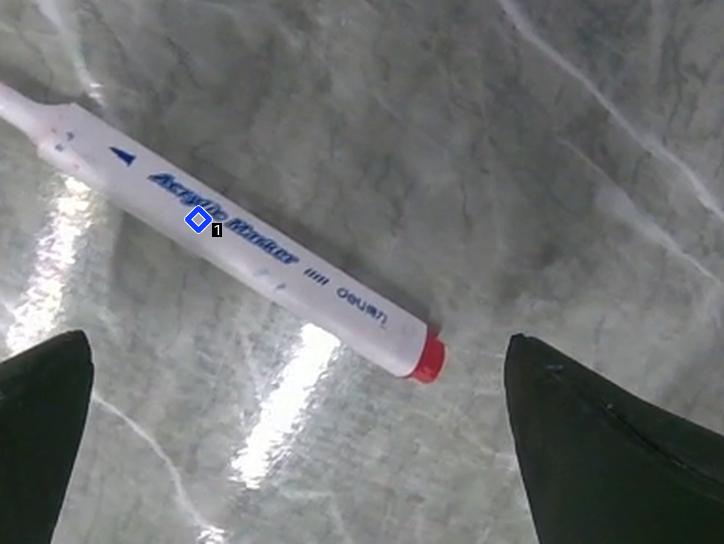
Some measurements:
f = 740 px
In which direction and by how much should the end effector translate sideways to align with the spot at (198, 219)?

Left 0.7 inches.

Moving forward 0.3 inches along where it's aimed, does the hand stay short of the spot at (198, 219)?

Yes.

